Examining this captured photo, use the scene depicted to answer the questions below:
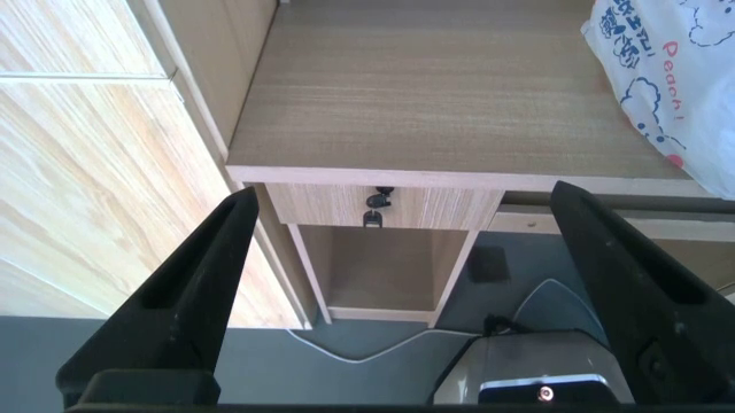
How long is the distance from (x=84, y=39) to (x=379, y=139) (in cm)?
27.9

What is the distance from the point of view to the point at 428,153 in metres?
0.425

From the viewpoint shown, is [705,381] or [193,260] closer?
[705,381]

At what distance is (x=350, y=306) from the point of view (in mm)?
972

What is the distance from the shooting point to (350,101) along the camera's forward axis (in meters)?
0.469

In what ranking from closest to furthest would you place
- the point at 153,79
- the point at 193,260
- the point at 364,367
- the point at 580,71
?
the point at 193,260 → the point at 153,79 → the point at 580,71 → the point at 364,367

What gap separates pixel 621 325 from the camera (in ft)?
0.310

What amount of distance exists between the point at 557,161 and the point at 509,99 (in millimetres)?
106

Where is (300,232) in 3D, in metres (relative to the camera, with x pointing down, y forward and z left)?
(0.024, 0.612, 0.112)

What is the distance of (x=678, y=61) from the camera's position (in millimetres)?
363

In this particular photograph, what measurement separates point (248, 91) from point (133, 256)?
367 millimetres

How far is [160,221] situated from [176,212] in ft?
0.136

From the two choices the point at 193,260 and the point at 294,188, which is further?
the point at 294,188

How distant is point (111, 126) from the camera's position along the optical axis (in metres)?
0.368

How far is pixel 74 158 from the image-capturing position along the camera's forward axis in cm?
41.3

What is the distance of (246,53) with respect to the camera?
0.467 m

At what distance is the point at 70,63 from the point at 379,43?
0.366 meters

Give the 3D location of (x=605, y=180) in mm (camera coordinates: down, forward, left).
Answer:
(-41, 412, -256)

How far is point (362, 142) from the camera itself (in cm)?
43.2

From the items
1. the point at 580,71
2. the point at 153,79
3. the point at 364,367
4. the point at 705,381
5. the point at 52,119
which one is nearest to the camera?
the point at 705,381

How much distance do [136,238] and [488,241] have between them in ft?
3.139

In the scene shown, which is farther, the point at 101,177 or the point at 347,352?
the point at 347,352

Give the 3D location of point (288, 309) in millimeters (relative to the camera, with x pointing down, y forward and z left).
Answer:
(209, 866, 185)
